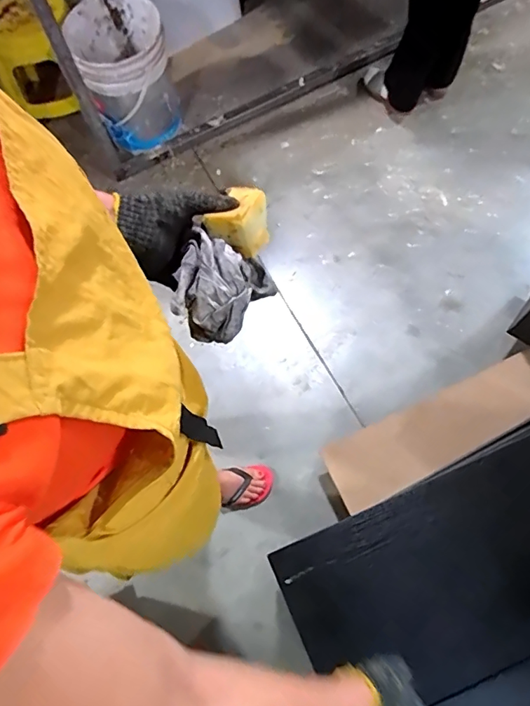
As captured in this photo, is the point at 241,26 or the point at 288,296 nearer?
the point at 288,296

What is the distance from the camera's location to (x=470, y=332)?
1.465 metres

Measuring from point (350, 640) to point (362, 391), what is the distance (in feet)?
2.378

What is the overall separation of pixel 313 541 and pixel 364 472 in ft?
1.415

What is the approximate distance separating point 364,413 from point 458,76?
4.552 ft

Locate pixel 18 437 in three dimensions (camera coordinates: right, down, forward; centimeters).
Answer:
(-10.9, 3.8, 20.7)

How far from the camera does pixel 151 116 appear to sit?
166.1 cm

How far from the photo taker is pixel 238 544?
1.261 meters

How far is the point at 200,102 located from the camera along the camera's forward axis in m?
1.913

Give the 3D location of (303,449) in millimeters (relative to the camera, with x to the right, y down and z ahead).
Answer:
(108, 272, 1335)

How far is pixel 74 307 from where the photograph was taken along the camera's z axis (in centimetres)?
26.9

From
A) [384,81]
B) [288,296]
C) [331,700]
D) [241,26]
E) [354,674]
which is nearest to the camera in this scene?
[331,700]

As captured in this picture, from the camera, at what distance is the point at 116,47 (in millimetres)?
1654

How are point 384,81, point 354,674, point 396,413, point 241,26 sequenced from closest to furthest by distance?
1. point 354,674
2. point 396,413
3. point 384,81
4. point 241,26

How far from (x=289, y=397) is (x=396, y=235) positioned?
2.197 feet

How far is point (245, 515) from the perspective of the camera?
1259 mm

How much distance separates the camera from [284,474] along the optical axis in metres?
1.310

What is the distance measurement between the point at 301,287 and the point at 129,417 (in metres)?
1.288

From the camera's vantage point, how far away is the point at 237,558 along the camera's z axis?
4.116 ft

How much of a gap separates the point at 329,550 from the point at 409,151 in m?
1.421

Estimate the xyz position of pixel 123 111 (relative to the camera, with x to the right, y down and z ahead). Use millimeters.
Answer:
(-474, -809, 1614)

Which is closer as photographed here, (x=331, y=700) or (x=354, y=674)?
(x=331, y=700)

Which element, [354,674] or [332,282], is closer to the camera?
[354,674]
